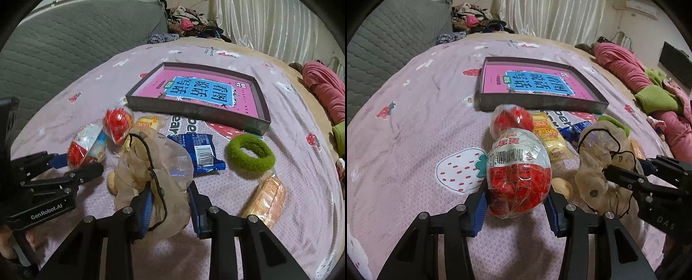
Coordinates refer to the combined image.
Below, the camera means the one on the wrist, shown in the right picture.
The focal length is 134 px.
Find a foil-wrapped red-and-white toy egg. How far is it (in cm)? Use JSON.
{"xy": [519, 172], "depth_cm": 8.6}
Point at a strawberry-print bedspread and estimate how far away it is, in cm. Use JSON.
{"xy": [411, 129], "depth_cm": 16.9}
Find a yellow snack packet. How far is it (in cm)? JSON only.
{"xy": [550, 138], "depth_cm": 16.2}
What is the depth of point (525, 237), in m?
0.110
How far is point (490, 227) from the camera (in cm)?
11.3
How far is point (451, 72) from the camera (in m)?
0.303
